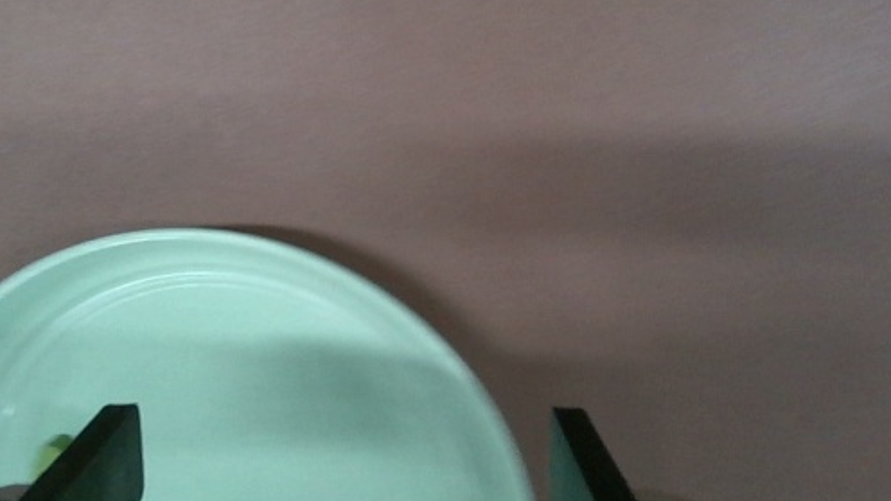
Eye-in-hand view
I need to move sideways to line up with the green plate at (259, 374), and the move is 31mm to the left.
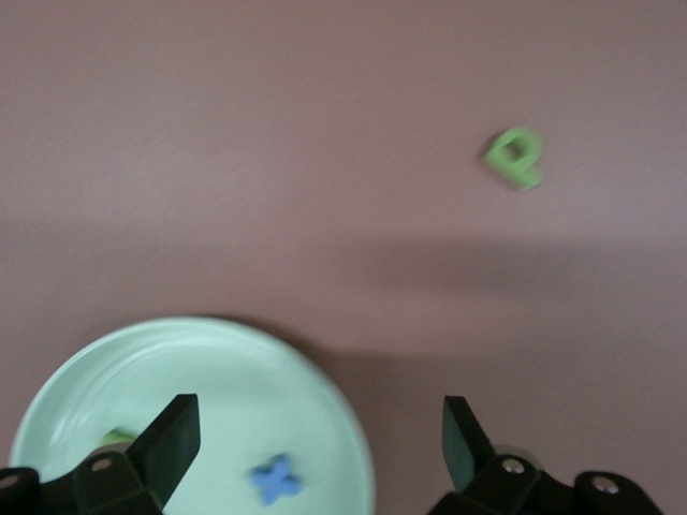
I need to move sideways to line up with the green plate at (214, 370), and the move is 68mm to the left.
